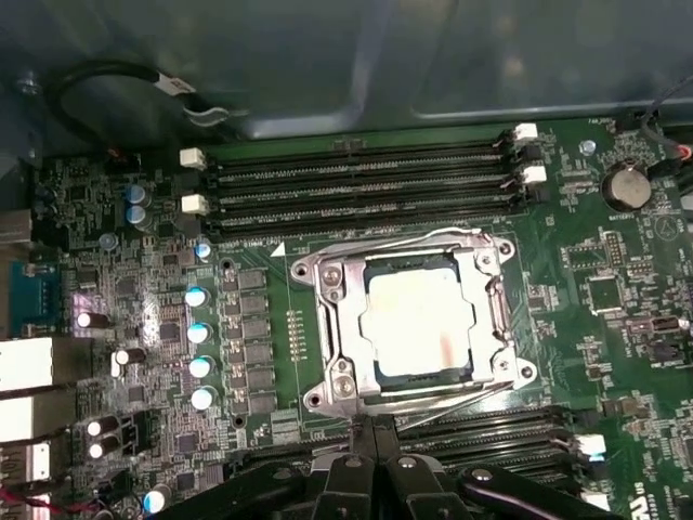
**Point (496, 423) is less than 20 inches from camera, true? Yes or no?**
Yes

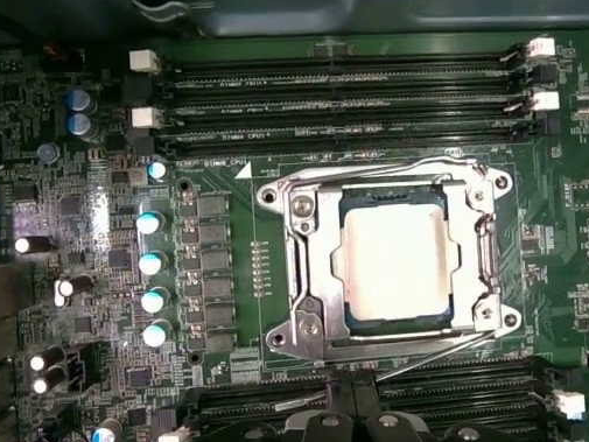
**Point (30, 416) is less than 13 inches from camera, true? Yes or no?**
Yes

